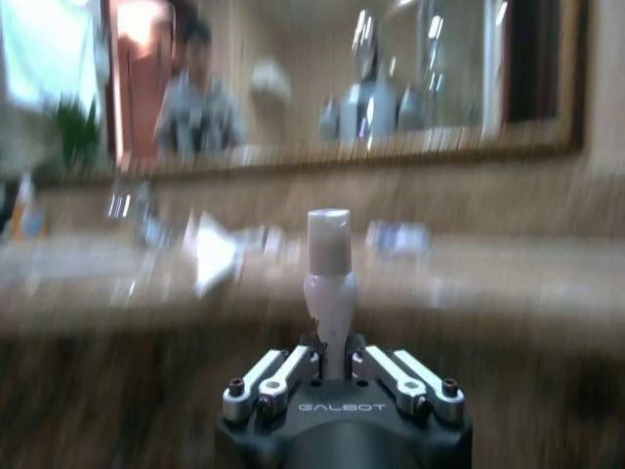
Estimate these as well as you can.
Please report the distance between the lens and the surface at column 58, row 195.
36.5 inches
